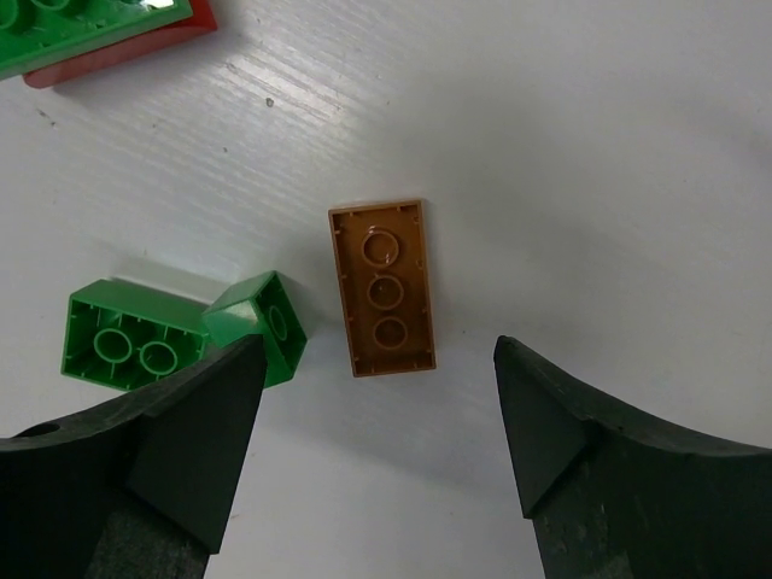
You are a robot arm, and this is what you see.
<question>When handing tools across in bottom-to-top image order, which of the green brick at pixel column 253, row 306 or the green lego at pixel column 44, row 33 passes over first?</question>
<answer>the green brick</answer>
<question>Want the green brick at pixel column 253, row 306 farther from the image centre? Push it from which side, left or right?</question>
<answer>right</answer>
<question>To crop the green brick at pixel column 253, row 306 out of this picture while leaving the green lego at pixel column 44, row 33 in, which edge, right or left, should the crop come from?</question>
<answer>right</answer>
